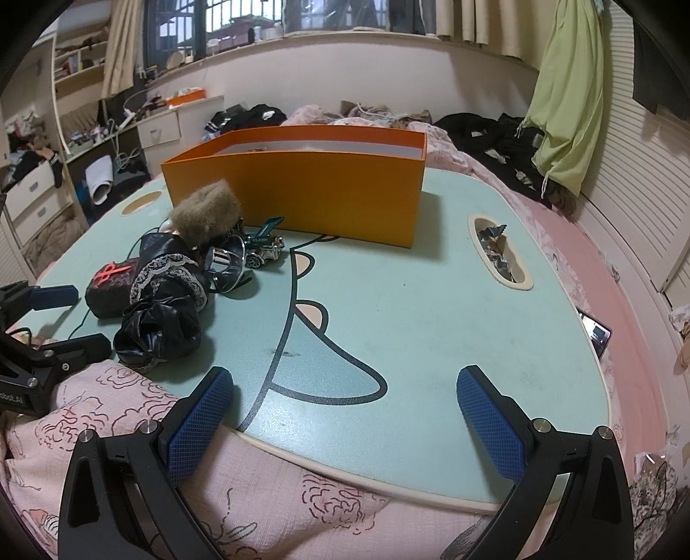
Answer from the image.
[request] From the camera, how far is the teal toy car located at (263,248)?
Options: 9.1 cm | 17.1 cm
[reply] 17.1 cm
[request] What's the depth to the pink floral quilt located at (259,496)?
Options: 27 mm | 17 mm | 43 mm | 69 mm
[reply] 69 mm
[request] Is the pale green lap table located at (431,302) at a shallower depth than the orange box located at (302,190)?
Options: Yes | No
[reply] Yes
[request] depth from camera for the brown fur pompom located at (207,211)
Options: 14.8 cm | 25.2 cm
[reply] 14.8 cm
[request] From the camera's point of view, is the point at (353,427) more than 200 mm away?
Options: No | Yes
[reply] No
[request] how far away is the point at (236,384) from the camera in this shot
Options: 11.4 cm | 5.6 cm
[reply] 11.4 cm
